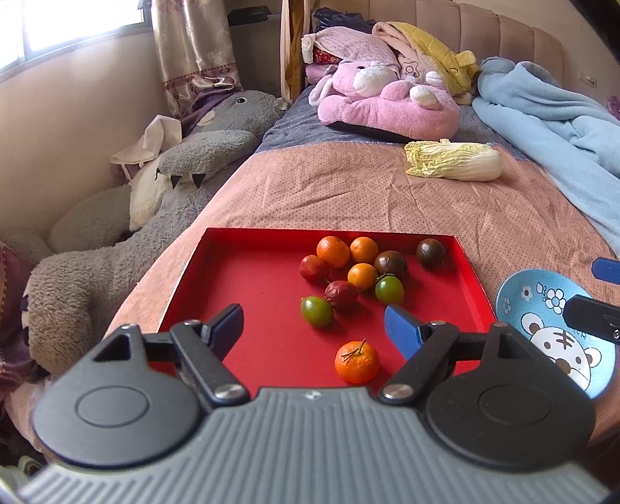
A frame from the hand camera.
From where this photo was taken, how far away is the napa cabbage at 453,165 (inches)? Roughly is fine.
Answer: Around 20 in
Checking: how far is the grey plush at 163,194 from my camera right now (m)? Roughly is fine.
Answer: Around 0.80 m
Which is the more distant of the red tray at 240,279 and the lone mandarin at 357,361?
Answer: The red tray
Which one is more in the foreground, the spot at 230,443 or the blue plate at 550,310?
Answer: The spot at 230,443
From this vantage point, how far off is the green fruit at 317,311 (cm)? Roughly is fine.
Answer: Around 27 cm
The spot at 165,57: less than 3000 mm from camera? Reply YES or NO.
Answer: YES
